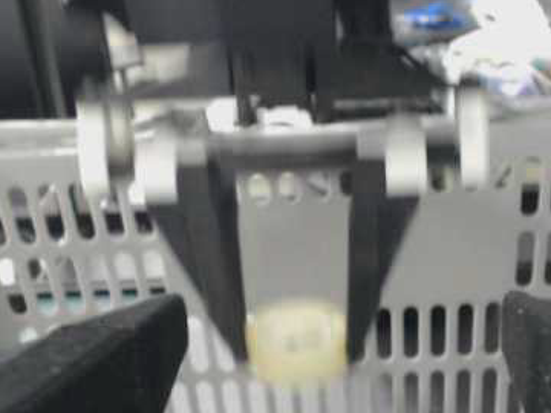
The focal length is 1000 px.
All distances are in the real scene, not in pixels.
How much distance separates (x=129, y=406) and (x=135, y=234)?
30.8 centimetres

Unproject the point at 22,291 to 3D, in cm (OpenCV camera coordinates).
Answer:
(-11.5, 3.9, 45.7)

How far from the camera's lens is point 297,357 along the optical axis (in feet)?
0.946

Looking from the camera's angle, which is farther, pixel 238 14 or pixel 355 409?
pixel 355 409

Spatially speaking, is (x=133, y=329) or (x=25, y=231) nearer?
(x=133, y=329)

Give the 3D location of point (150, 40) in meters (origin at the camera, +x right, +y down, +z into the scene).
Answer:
(-0.036, -0.048, 0.294)

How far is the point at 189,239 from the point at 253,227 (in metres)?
0.145

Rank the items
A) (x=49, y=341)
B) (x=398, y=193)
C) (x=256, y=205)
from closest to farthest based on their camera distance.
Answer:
1. (x=49, y=341)
2. (x=398, y=193)
3. (x=256, y=205)

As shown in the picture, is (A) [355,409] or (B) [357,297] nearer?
(B) [357,297]

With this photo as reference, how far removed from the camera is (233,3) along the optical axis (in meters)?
0.280

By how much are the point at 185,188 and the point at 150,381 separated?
0.153 metres

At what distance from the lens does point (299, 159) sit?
301 mm

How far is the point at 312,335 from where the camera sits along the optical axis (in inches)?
11.34

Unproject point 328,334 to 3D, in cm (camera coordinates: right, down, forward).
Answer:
(1.5, 3.7, 28.9)

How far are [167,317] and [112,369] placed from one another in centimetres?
2.5

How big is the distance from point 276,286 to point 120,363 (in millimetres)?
327

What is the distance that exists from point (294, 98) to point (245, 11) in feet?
0.119

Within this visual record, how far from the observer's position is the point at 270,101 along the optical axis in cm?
30.8

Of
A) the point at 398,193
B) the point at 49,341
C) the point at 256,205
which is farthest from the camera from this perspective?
the point at 256,205

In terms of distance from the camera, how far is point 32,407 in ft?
0.322

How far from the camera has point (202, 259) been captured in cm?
29.4

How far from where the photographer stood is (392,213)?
28.5 centimetres

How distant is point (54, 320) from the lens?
1.684ft
